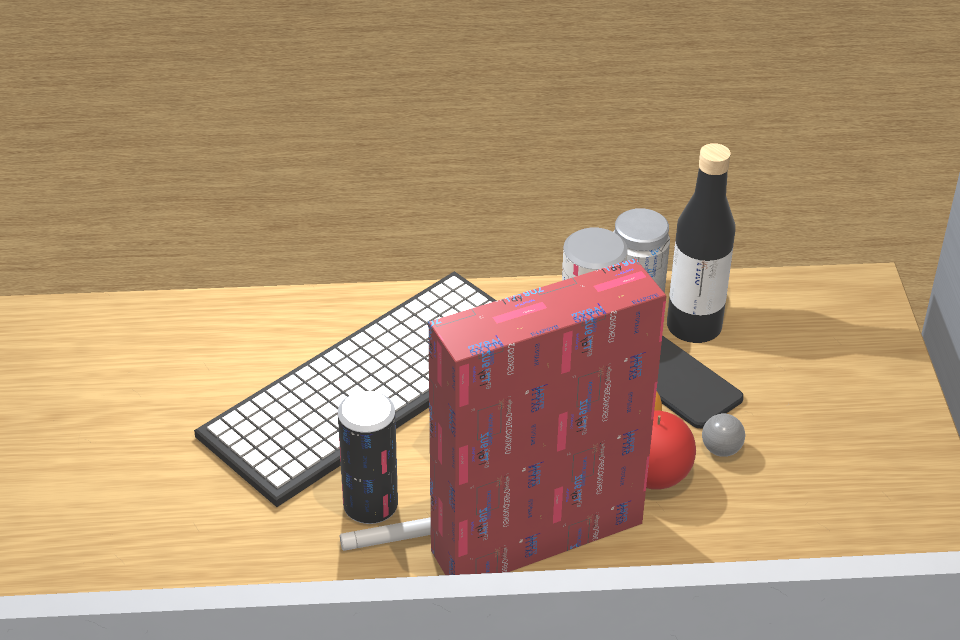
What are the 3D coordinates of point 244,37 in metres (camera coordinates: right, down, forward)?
(-0.477, -0.572, 3.658)

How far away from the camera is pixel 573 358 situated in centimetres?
154.0

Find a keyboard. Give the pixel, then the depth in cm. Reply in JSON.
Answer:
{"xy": [307, 398], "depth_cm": 184.2}

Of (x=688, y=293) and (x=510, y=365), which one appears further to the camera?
(x=688, y=293)

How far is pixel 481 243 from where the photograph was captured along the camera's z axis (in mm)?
3182

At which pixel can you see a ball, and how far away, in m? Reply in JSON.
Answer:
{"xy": [723, 435], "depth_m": 1.778}

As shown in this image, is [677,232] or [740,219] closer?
[677,232]

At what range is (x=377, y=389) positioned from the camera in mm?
1848

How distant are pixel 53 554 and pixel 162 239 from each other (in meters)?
1.529

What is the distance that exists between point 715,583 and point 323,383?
2.224 ft

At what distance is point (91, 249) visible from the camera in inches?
124.35

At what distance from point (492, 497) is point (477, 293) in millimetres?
397

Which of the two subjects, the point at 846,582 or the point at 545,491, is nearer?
the point at 846,582

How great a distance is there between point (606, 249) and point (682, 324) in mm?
132

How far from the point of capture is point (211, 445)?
1.795m

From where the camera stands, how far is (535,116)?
346.6cm

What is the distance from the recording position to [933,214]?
10.681 ft

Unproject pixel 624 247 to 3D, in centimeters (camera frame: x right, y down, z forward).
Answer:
(14.9, -7.5, 185.8)

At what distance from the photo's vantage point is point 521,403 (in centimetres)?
154.7
